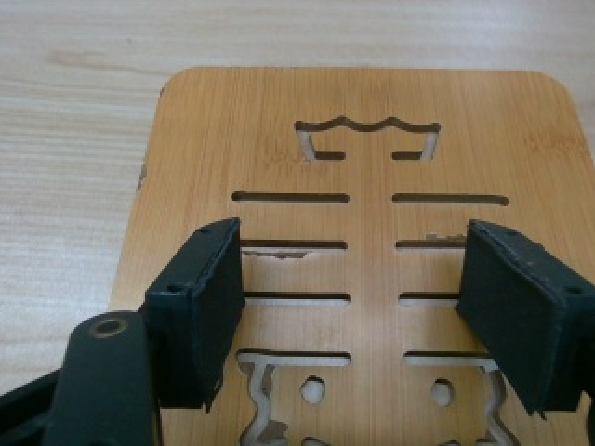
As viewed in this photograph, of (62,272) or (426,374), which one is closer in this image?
(426,374)

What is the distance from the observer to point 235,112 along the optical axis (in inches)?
4.77

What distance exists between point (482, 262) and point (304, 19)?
0.405 ft

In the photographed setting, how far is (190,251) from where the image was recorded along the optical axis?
7.5 centimetres

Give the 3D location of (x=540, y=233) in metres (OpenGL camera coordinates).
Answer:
(0.060, -0.003, -0.097)

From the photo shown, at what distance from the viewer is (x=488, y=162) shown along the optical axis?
0.106 meters

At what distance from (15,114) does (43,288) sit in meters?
0.068

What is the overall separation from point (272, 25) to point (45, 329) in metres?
0.129

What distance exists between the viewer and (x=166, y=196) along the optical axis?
0.107m

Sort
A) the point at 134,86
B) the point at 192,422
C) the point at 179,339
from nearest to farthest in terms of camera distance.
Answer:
the point at 179,339 → the point at 192,422 → the point at 134,86

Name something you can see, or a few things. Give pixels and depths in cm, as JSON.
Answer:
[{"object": "wooden mat", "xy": [370, 140], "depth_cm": 11.3}]

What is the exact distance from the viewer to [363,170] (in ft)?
0.353

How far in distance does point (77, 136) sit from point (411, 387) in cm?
12.8

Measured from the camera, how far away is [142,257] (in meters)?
0.100

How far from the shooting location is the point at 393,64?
14.6 cm

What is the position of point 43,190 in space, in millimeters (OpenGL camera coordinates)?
(-79, 10, -129)

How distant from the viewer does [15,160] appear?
0.135 meters

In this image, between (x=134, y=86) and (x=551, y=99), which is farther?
(x=134, y=86)
